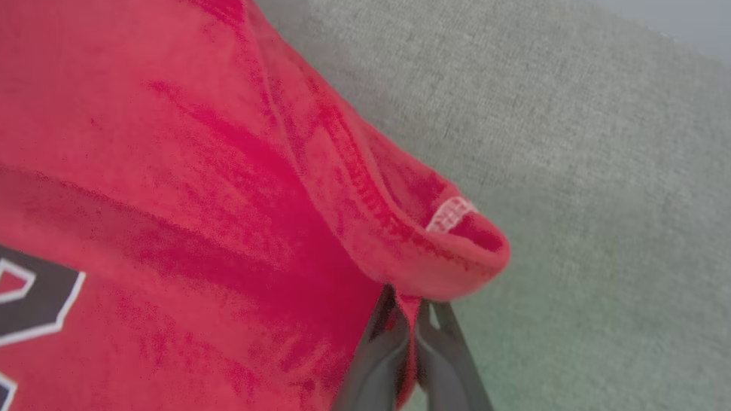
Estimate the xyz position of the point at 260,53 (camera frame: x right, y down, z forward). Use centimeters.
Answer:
(-4.0, -5.8, 14.8)

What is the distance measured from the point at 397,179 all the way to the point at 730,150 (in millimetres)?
145

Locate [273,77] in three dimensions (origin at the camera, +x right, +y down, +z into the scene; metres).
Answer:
(-0.034, -0.048, 0.144)

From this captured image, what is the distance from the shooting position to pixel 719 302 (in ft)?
0.427

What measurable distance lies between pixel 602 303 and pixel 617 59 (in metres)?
0.104

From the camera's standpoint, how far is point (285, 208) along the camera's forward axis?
0.451 ft

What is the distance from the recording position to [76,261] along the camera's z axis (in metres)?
0.140

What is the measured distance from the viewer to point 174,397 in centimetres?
12.9

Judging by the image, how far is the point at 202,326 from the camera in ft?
0.431

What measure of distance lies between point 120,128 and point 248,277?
7.8 cm

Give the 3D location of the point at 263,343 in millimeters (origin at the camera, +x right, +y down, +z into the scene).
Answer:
(-34, 47, 128)

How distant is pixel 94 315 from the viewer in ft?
0.445

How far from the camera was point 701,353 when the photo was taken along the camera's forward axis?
12.7 cm

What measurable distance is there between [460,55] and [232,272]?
12.5cm

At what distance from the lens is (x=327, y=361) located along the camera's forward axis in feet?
0.405

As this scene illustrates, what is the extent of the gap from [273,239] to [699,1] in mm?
325

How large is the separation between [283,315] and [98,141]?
9.9cm

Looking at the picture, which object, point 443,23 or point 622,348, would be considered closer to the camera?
point 622,348

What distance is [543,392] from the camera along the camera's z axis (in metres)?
0.129
